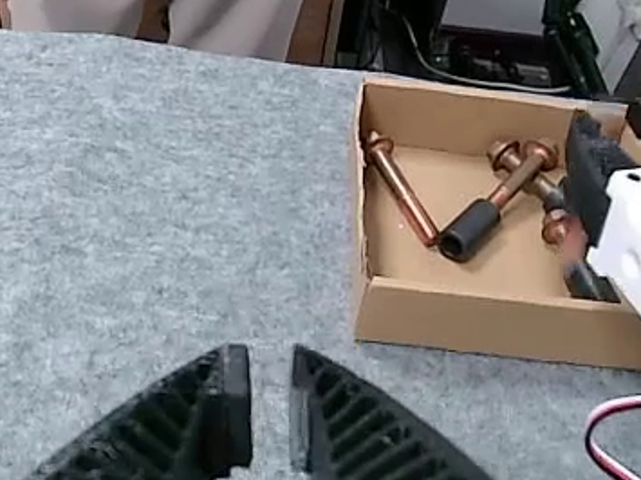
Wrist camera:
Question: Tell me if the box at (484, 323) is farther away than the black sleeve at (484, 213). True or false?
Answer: False.

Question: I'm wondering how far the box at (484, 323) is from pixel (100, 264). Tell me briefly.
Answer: The distance is about 7.0 in.

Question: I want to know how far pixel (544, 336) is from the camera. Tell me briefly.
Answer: About 13.8 in.

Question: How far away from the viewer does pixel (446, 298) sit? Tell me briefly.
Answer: Looks like 13.2 in.

